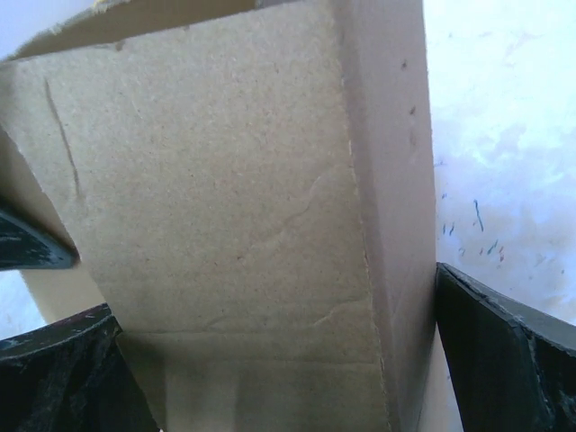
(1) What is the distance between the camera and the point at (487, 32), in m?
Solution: Close to 0.317 m.
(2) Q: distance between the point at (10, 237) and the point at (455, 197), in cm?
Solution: That's roughly 29.8 cm.
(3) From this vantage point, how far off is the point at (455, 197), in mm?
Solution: That's 274 mm.
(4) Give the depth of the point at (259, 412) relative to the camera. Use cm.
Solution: It's about 9.6 cm away.
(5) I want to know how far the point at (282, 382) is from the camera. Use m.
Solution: The depth is 0.089 m.
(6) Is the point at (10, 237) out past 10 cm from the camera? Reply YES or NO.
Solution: YES
